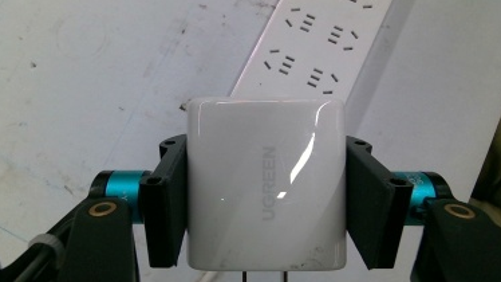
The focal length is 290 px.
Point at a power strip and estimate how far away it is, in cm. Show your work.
Position in the image: (311, 50)
Opposite edges: (268, 23), (360, 66)
Size in pixels = √((360 − 268)² + (66 − 23)²) = 102 px
Real size ≈ 8.5 cm
Distance = focal length × real size ÷ size in pixels = 290 × 8.5 ÷ 102 = 24.2 cm
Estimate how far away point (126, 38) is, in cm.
28.1
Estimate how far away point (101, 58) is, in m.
0.279
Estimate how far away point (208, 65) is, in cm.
27.4
